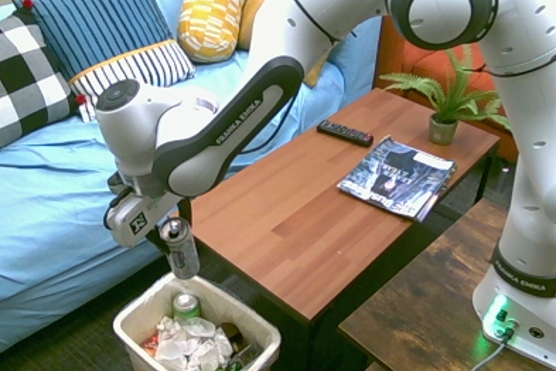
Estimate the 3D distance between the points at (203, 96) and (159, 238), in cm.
29.1
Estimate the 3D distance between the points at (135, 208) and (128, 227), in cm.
3.2
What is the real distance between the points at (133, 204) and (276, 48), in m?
0.36
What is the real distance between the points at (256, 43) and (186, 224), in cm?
44.2
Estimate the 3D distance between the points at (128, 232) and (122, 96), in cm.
23.3
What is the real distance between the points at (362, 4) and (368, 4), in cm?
1.0
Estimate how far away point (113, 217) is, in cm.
88.1
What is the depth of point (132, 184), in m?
0.88
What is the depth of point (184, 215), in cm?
102.3
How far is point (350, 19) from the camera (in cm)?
71.1
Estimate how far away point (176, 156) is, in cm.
75.0
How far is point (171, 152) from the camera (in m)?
0.75
